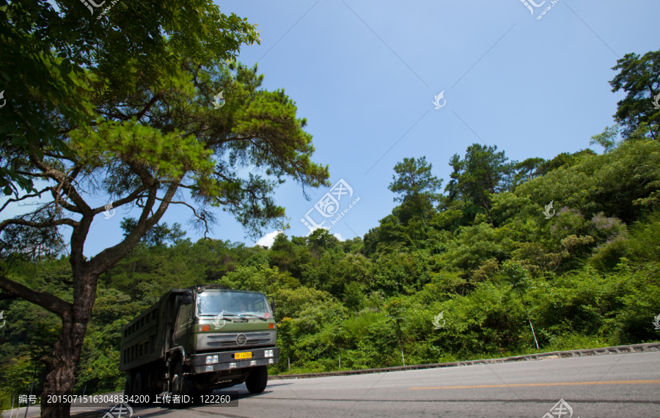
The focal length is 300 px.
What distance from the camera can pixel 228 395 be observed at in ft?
25.2

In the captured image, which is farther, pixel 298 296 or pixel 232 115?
pixel 298 296

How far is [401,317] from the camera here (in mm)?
12695

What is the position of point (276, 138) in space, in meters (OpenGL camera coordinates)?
(-1.77, 2.33, -10.05)

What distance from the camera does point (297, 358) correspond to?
17.2 metres

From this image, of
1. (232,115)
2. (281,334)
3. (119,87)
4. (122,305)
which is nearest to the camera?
(119,87)

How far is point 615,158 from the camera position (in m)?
20.7

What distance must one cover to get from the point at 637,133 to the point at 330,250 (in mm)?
41943

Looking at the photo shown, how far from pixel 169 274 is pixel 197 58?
4338 centimetres

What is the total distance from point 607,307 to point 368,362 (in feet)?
29.3

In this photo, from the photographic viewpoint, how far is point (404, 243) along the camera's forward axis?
42562 mm

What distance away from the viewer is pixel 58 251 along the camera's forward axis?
8156 millimetres

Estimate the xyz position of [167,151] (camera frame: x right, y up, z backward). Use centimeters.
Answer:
(-387, 137, -720)

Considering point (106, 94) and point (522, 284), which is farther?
point (522, 284)

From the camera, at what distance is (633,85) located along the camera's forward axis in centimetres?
3247

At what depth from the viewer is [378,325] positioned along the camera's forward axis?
1402cm

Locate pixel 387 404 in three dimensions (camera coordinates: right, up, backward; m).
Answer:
(0.77, -2.61, -4.04)

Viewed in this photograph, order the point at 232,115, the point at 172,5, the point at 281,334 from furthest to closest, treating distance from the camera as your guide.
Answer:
the point at 281,334 > the point at 232,115 > the point at 172,5

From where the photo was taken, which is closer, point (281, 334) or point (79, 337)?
point (79, 337)

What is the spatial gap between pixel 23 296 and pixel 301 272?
35699mm

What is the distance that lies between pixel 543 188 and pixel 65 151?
3298cm

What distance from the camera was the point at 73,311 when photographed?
7.16 meters

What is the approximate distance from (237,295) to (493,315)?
9.93 m
